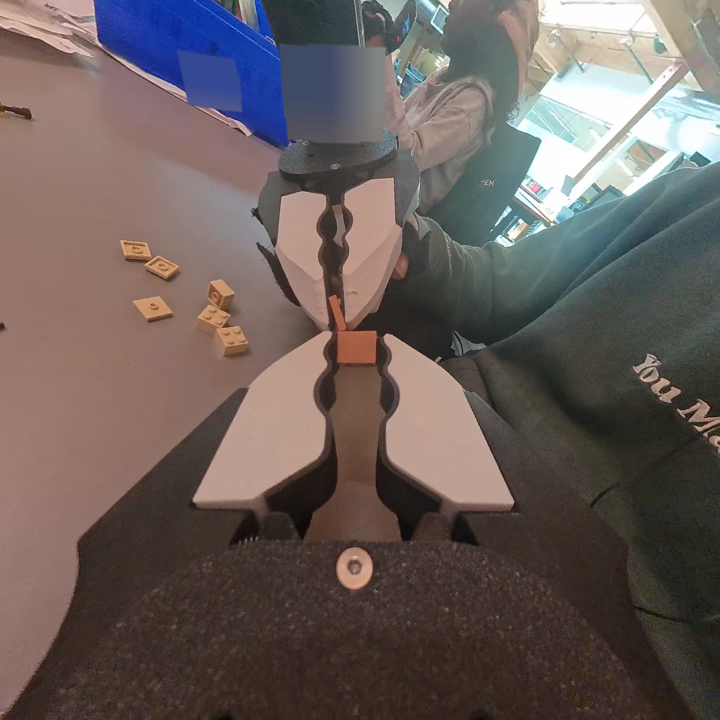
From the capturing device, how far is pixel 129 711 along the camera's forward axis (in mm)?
36

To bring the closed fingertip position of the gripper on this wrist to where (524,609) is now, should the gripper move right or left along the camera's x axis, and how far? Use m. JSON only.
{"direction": "right", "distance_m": 0.026}

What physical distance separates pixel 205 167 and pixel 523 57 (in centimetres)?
99.1

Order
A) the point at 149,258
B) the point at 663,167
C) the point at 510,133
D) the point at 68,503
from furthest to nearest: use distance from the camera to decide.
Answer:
the point at 663,167 > the point at 510,133 > the point at 149,258 > the point at 68,503

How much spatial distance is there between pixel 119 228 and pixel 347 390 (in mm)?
211

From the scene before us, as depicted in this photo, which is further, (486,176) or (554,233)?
(486,176)

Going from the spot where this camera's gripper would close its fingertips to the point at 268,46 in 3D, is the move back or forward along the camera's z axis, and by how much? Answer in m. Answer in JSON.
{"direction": "forward", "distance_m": 0.408}

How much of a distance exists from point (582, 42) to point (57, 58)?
7.010m

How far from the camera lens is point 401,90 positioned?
3.105 metres

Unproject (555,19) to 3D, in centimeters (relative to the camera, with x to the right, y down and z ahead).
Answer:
(281.6, -490.6, 435.0)

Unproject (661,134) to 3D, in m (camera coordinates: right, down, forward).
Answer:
(4.041, -3.021, 4.046)

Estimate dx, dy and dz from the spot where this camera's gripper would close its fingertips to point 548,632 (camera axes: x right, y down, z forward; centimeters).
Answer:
(2.8, 4.8, -10.1)

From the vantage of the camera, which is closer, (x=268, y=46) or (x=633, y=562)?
(x=633, y=562)

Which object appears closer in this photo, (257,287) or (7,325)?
(7,325)

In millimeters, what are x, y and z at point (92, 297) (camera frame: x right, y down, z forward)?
(-163, -38, 184)

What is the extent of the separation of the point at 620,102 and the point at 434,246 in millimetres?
6211

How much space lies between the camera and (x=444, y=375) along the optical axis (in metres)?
0.101

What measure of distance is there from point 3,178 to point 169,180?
119mm

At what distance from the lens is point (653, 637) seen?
160 mm

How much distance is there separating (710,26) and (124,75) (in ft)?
20.474

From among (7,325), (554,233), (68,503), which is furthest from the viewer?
(554,233)

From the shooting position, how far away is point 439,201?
1.051m

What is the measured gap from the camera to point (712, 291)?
0.212 metres

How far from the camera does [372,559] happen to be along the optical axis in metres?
0.050

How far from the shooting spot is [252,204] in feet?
1.139

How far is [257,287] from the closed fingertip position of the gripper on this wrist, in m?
0.160

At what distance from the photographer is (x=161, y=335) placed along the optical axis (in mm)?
192
